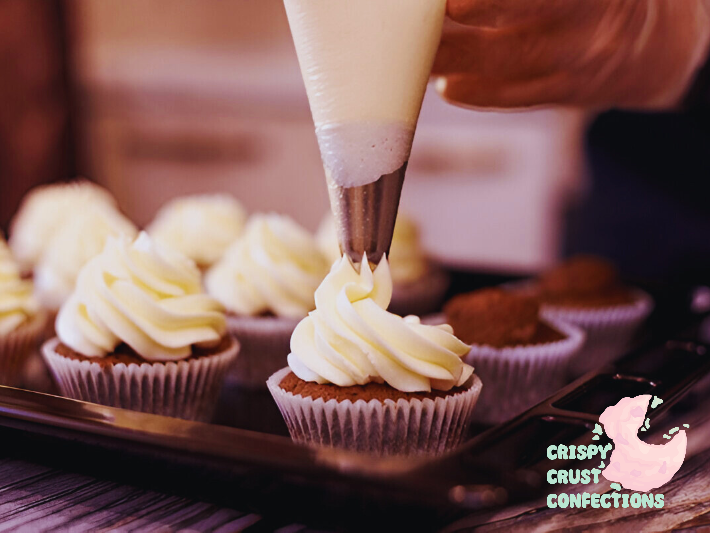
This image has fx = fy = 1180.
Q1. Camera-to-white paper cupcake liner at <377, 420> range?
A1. From the lens, the white paper cupcake liner at <377, 420> is about 37.7 cm away.

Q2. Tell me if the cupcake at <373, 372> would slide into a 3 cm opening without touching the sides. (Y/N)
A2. N

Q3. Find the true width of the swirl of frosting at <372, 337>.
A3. The breadth of the swirl of frosting at <372, 337> is about 5.7 cm.

